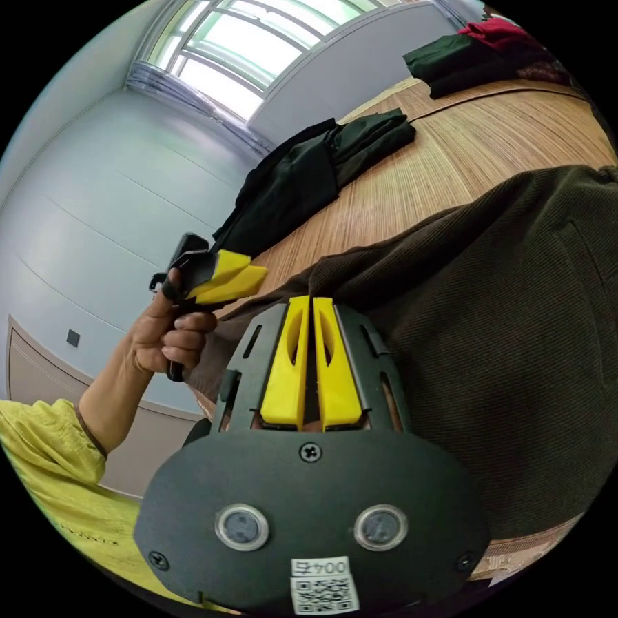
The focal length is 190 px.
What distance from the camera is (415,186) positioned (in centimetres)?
24.5

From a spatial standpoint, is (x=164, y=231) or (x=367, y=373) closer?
(x=367, y=373)

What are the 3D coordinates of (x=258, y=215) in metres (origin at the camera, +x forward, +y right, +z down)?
(0.551, -0.160, -0.291)

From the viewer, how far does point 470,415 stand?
0.086 metres

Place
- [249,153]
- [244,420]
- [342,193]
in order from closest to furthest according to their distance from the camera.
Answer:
1. [244,420]
2. [342,193]
3. [249,153]

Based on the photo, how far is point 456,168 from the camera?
190mm

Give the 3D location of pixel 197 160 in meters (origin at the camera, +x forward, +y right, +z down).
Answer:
(1.376, -1.125, -1.469)

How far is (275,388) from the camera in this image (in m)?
0.069

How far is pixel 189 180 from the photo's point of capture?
4.387ft

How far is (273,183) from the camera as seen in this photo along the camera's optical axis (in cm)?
51.3

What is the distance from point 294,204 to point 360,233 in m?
0.265

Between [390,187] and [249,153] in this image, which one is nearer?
[390,187]

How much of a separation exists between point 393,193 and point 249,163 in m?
2.245

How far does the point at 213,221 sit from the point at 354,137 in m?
1.542

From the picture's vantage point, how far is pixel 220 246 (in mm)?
708

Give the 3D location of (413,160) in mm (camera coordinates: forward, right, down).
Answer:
(267, 198, -283)

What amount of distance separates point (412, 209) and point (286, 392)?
0.290 metres

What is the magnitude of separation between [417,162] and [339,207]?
19.0 cm

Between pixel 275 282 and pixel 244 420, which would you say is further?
pixel 275 282

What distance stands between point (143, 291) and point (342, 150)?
147.5 cm

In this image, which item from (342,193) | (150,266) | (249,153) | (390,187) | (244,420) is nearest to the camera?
(244,420)

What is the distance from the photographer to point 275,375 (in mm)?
74

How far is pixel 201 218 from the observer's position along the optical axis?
1.428 meters
